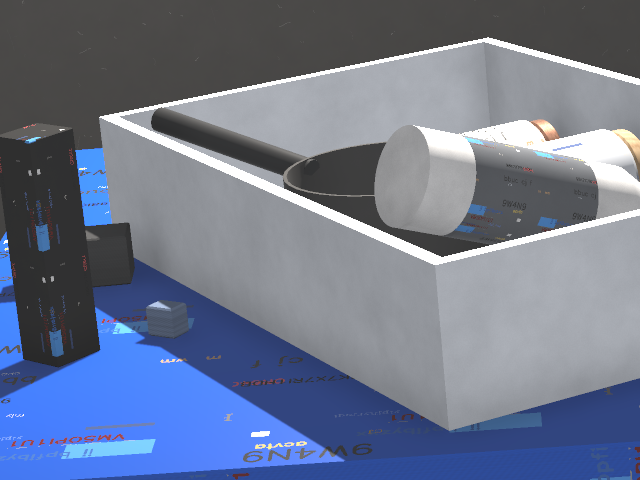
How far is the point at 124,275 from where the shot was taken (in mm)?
2155

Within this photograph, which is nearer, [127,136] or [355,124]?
[127,136]

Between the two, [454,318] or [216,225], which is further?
[216,225]

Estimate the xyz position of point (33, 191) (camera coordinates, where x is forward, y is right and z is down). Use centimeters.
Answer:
(192.5, -21.7, -3.7)

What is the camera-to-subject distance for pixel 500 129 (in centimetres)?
225.6

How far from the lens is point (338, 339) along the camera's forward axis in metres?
1.886

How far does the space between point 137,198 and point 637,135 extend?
0.434 meters

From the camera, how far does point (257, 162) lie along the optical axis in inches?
84.40

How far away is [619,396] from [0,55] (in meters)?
2.858

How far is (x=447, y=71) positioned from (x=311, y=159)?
0.302 meters

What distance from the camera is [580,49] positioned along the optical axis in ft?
15.477

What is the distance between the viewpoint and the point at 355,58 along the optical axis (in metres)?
4.635

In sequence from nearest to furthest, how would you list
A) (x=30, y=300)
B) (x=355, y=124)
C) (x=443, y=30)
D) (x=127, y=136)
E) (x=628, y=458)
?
(x=628, y=458), (x=30, y=300), (x=127, y=136), (x=355, y=124), (x=443, y=30)

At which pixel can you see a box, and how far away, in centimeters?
(47,244), 193.9 centimeters

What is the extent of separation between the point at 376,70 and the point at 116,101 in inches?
89.14

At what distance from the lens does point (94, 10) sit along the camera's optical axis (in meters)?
4.516

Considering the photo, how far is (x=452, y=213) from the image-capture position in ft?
6.049

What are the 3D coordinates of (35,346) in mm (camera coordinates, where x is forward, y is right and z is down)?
(1975, -221, 83)
